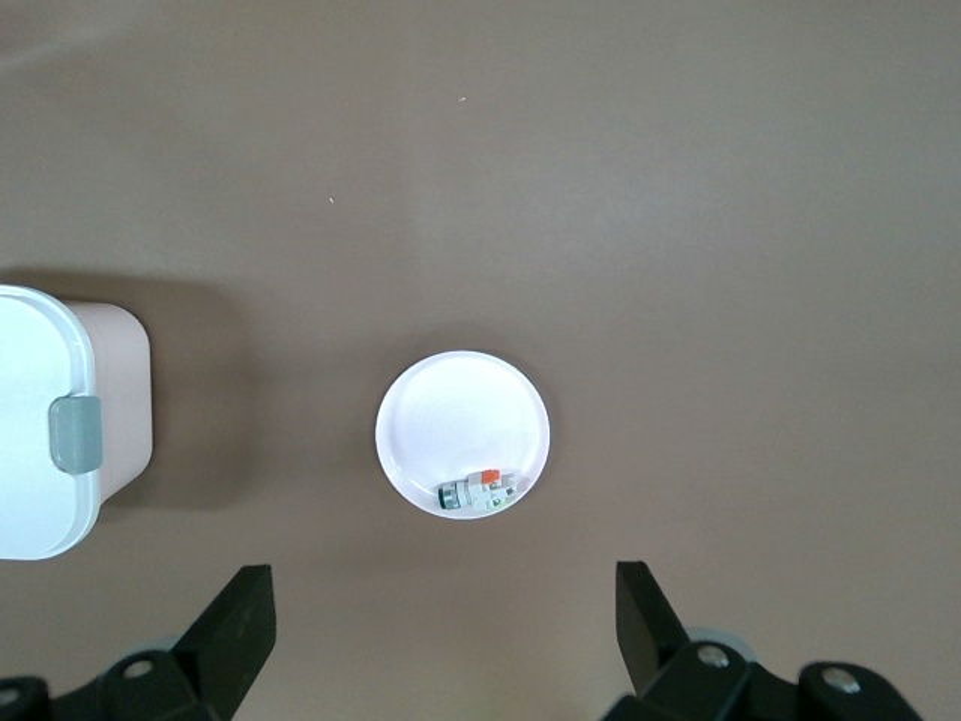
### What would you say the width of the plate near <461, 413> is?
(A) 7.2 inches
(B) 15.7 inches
A

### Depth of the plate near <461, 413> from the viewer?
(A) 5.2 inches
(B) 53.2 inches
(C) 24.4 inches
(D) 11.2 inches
C

